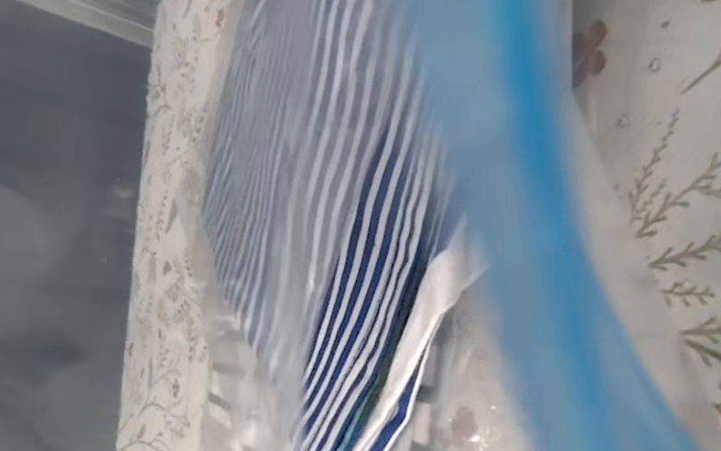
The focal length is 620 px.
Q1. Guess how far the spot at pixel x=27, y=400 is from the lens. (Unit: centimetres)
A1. It's roughly 58.9 cm from the lens.

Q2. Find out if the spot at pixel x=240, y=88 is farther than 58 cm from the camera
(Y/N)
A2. N.

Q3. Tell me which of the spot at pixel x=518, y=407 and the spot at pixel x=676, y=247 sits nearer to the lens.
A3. The spot at pixel x=676, y=247 is closer to the camera.

